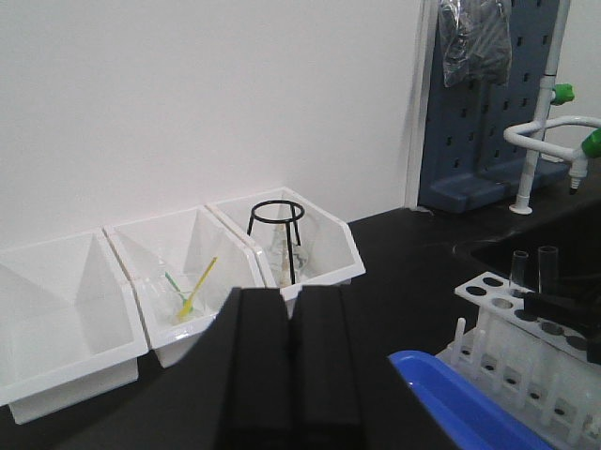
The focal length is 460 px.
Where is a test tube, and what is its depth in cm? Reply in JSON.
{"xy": [547, 252], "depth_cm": 47.8}
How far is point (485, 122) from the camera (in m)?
1.029
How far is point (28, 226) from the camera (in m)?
0.632
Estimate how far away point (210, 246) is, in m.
0.703
